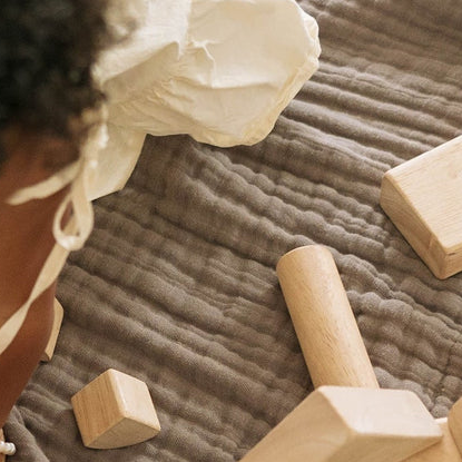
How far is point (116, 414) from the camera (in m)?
0.825
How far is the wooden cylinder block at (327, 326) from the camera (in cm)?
85.2
